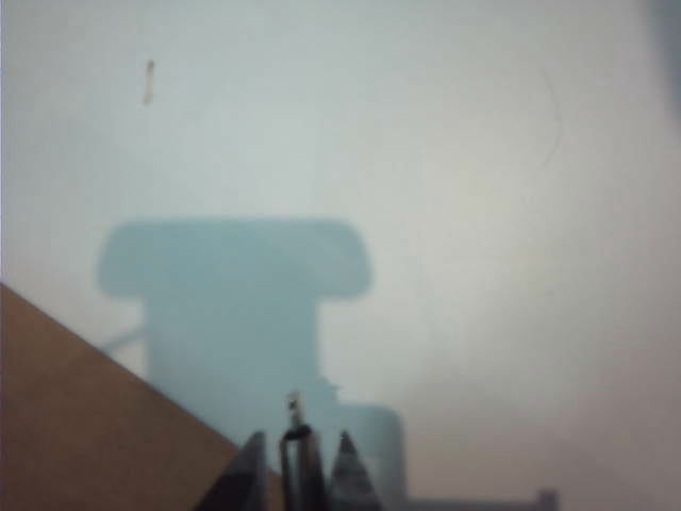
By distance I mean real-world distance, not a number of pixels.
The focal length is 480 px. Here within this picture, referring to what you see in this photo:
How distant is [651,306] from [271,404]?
119mm

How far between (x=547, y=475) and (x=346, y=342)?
0.074m

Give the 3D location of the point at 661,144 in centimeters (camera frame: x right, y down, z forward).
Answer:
(9.1, -3.3, 14.1)

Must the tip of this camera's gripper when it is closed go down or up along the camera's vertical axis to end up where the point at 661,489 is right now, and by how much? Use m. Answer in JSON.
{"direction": "down", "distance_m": 0.033}

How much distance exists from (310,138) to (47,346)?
0.098 metres

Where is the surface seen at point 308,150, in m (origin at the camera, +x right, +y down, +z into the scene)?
(-0.013, -0.033, 0.150)

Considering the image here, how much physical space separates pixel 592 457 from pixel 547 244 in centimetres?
6.6

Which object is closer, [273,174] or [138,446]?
[138,446]

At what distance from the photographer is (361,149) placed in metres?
0.149

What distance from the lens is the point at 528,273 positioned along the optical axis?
0.146m

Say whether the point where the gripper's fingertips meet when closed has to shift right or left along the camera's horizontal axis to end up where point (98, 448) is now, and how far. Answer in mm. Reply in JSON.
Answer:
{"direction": "left", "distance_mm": 51}

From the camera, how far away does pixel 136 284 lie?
0.157 metres

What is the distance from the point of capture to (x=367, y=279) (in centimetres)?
15.1

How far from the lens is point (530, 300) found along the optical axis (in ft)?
0.481

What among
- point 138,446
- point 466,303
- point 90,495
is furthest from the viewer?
point 466,303

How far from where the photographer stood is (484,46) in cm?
14.4

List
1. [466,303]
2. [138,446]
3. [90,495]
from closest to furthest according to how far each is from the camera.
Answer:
[90,495]
[138,446]
[466,303]

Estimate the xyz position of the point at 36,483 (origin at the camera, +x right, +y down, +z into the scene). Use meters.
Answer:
(-0.064, 0.047, 0.099)

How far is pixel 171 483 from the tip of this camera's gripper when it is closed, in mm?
47

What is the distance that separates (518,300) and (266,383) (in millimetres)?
83

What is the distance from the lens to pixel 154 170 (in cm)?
15.4

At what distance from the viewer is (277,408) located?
155 mm

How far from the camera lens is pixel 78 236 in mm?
158

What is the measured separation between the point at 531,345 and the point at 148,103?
0.141 meters

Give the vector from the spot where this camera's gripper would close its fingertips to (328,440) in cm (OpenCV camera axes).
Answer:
(0.2, 2.0, 5.9)

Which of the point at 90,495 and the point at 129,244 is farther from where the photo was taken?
the point at 129,244
